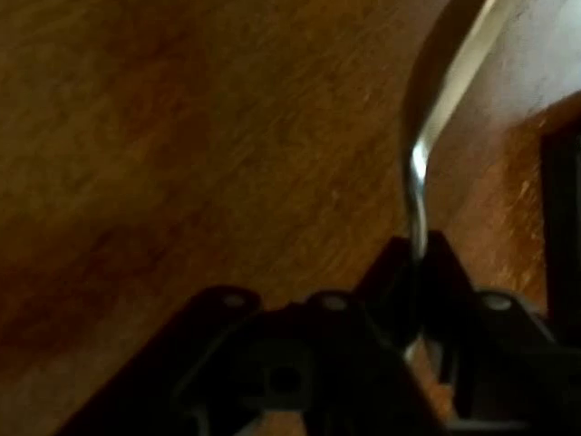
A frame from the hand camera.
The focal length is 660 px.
1. Measure how much further back the point at (467,118) is relative to the point at (262,198). Report lengths in cm.
Approximately 8.0 centimeters
2. Measure how much further back the point at (320,55) is relative to the point at (42,335). Report lengths in cm.
Approximately 5.5 centimeters
3. Measure how much further back the point at (509,70) is relative to the point at (300,59). Report lengths in cm.
Approximately 9.9 centimeters
4. How far does the camera sit from the point at (271,300) (cm)?
Approximately 18.6 centimeters
